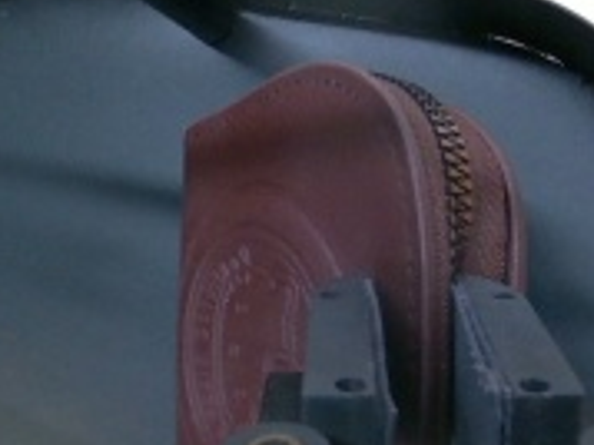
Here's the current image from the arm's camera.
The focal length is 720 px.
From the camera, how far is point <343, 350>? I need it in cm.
8.4

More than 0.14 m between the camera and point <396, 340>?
Nope.

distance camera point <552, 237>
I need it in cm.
15.6

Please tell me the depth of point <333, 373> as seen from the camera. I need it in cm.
7.9

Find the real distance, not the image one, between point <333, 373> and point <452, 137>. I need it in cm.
5.5

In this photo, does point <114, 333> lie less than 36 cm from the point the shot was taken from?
Yep.

